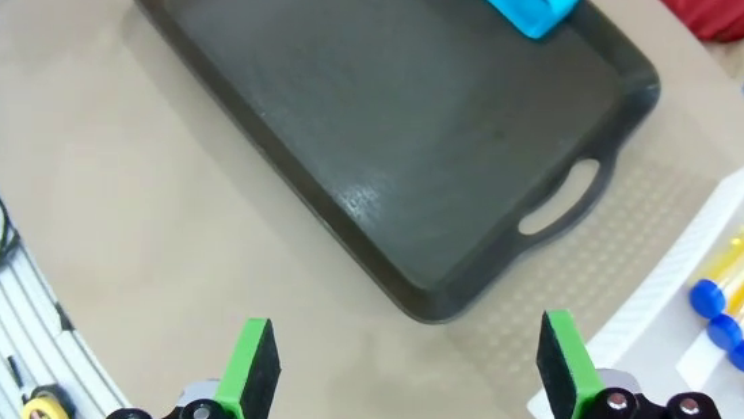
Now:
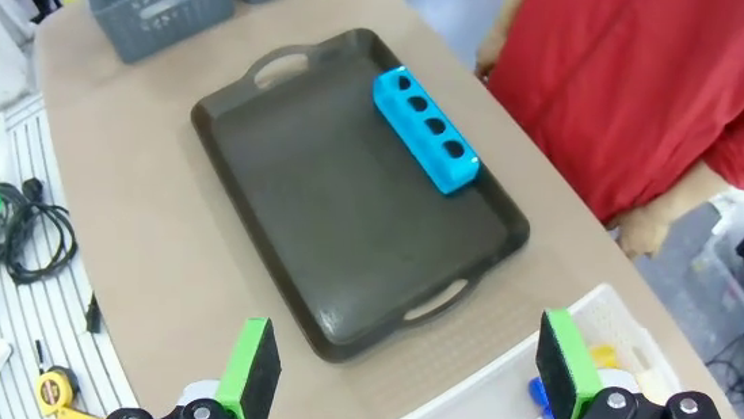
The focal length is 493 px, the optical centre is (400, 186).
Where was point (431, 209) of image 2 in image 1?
[519, 64]
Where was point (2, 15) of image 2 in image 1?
out of view
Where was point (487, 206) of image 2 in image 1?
[592, 51]
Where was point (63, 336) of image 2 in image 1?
[37, 344]
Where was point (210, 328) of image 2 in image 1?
[228, 306]
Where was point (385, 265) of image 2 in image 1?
[473, 154]
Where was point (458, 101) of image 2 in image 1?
out of view
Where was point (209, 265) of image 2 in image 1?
[203, 208]
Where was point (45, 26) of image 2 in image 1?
out of view
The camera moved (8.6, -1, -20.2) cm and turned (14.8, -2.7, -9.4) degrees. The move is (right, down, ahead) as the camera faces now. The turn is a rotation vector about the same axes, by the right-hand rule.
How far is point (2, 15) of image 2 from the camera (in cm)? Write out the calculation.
In image 1: out of view, so can't triangulate
Depth by eye ≈ 155.0 cm
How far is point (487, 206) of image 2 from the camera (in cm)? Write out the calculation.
In image 1: (592, 51)
Lens distortion: too large to triangulate
Depth by eye ≈ 60.3 cm
